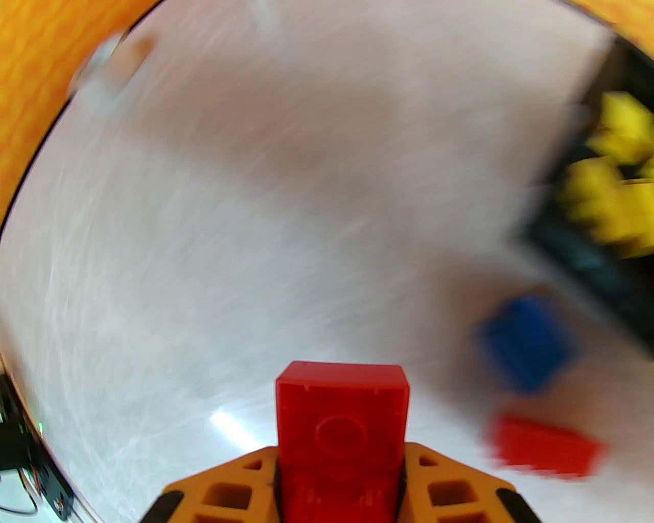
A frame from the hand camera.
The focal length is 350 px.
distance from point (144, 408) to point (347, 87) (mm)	268
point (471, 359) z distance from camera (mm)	168
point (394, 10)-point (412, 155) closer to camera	point (412, 155)
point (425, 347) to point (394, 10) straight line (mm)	279
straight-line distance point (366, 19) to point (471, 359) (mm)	278
